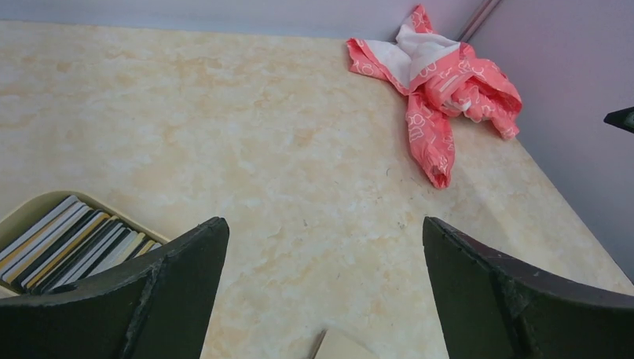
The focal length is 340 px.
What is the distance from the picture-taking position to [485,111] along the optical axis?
2.209 ft

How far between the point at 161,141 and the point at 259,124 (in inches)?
5.59

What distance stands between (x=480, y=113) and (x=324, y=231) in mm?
422

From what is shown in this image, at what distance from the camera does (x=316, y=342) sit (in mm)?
376

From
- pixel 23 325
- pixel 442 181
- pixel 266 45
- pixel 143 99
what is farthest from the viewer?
pixel 266 45

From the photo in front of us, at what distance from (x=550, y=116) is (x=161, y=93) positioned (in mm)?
820

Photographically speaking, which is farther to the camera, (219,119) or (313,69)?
(313,69)

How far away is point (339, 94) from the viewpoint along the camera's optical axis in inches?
24.83

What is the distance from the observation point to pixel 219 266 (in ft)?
0.46

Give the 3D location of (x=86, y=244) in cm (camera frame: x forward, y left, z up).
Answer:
(31.4, 21.2, -6.0)

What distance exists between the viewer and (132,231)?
335mm

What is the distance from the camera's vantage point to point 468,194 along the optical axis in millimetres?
606

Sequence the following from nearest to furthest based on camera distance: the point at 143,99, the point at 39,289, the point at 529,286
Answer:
1. the point at 529,286
2. the point at 39,289
3. the point at 143,99

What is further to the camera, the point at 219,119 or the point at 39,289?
the point at 219,119

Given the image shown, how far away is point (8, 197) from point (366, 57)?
24.01 inches

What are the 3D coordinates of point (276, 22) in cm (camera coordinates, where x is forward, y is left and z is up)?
(65.4, 7.7, 30.2)

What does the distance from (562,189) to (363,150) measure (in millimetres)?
535

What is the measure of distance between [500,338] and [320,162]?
448 millimetres

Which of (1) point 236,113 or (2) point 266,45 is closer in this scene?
(1) point 236,113

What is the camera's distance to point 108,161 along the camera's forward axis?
16.00 inches

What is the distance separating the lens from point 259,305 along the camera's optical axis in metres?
0.38

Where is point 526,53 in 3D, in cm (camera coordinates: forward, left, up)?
(79.8, -50.3, 30.4)

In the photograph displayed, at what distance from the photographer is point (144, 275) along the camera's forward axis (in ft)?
0.27
